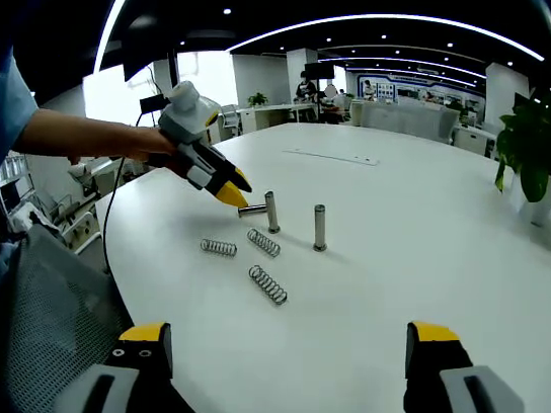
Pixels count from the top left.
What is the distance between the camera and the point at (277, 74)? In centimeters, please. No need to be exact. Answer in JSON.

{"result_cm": 541}

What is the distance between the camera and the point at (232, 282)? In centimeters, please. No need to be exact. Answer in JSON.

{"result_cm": 22}

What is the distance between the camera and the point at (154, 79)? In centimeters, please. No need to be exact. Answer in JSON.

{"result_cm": 327}

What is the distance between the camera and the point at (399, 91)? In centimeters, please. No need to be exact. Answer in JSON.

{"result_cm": 523}

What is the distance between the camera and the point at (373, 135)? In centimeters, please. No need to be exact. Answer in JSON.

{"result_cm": 85}

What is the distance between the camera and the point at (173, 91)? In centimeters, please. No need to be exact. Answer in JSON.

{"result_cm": 23}

